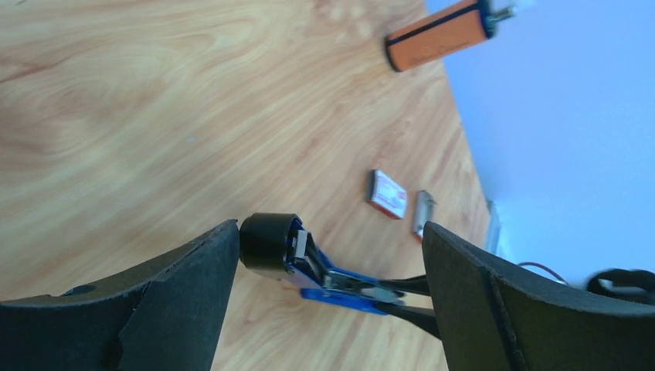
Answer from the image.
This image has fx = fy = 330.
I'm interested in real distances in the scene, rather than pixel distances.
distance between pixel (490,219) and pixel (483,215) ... 63 mm.
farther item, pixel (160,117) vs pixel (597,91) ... Pixel (597,91).
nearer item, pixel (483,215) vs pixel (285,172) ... Pixel (285,172).
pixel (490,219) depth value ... 830 mm.
